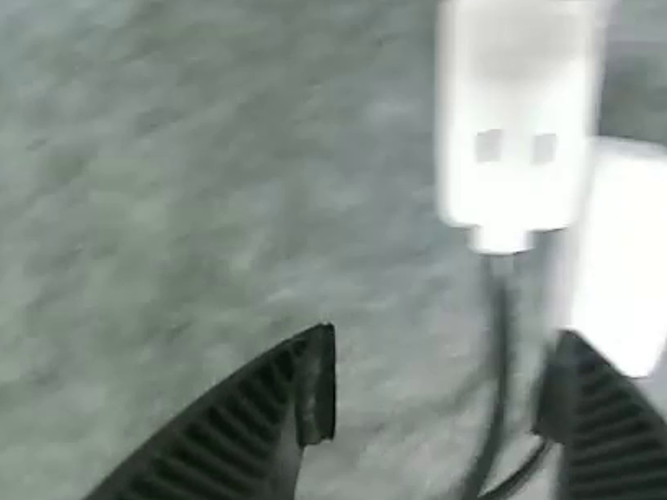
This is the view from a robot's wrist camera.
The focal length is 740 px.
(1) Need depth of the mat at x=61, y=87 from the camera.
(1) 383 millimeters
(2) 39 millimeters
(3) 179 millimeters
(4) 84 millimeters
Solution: (3) 179 millimeters
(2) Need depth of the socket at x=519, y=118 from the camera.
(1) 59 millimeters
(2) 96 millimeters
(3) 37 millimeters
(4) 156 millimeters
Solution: (4) 156 millimeters
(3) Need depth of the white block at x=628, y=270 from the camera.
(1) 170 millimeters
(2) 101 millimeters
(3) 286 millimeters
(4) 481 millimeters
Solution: (1) 170 millimeters
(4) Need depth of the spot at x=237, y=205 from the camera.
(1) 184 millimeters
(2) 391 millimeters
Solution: (1) 184 millimeters
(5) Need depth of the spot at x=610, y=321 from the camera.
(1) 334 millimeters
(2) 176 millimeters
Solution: (2) 176 millimeters
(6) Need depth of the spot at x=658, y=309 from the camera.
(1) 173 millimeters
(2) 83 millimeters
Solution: (1) 173 millimeters
